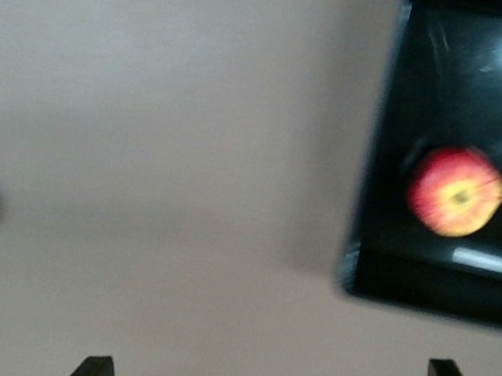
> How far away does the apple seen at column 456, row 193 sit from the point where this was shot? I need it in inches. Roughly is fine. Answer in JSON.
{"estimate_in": 16}
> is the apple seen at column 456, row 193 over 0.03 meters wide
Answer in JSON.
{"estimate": true}
